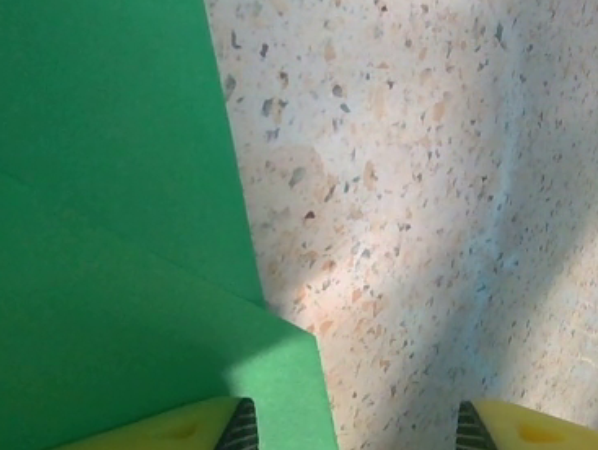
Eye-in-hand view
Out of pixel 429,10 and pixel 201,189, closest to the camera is pixel 201,189.
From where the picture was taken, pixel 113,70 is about seven centimetres away.
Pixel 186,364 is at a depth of nine centimetres.
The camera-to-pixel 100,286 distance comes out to seven centimetres.
